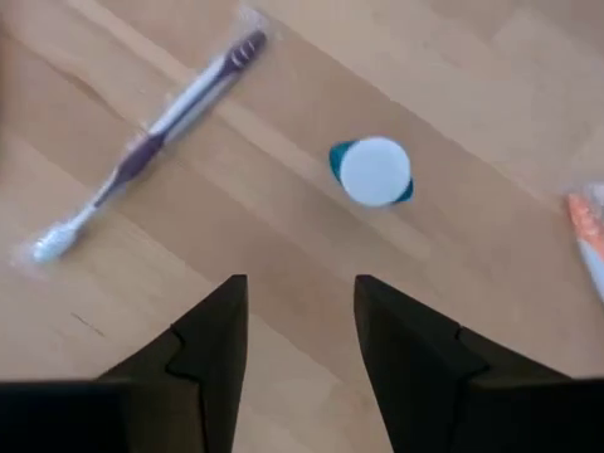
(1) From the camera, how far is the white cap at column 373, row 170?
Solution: Around 5.3 in
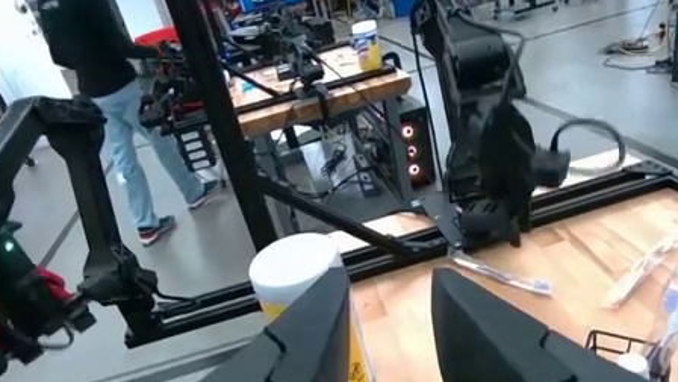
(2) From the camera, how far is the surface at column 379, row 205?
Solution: Around 98.7 in
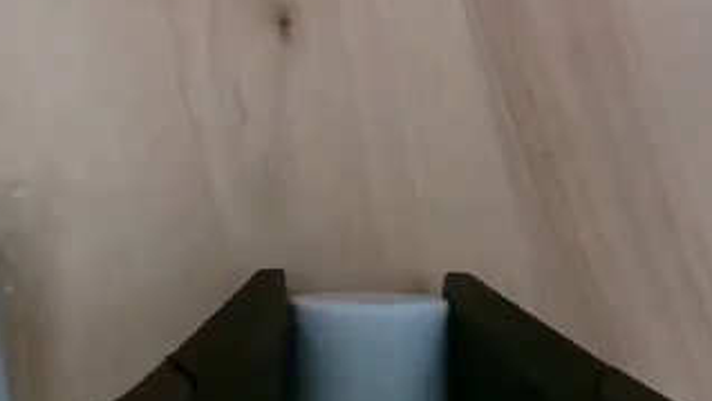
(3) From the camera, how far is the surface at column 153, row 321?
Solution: Around 4.5 in
